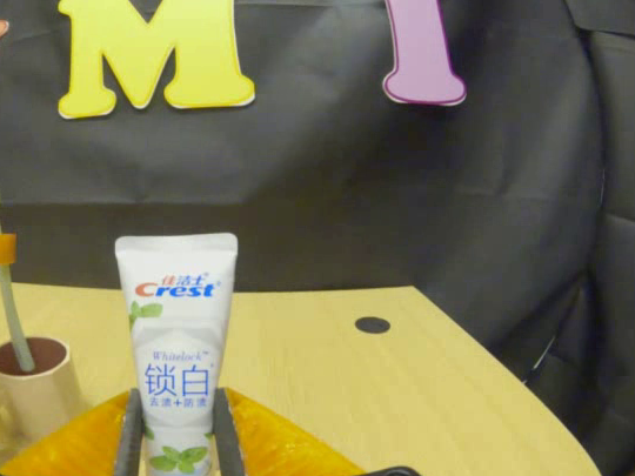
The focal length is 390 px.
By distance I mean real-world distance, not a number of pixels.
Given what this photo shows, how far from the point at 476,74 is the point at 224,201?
52.7 cm

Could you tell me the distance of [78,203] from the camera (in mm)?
545

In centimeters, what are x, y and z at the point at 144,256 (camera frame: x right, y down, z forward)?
(-5.2, 0.7, 10.5)

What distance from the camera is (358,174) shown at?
61.4cm

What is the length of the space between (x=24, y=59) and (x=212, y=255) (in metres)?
0.735

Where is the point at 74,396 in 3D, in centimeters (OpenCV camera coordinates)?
(-19.7, 16.4, 25.0)

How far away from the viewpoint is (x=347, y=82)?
1.841 feet

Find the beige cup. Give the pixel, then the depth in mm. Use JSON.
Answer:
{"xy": [35, 384], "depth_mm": 208}

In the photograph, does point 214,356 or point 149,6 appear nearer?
point 214,356

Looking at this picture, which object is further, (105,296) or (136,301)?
(105,296)

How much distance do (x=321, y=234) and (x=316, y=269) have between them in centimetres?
7.5

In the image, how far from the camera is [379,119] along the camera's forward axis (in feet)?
1.920

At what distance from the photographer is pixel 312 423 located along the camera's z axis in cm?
34.4

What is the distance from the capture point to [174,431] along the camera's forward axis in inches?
4.48

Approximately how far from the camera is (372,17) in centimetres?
53.5

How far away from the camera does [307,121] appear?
0.574m

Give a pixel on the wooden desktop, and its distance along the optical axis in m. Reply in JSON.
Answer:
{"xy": [407, 416], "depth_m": 0.360}

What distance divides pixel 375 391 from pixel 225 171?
42.8 cm

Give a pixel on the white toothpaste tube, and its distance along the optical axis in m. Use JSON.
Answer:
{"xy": [178, 346], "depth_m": 0.110}

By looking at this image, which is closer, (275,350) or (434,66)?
(275,350)
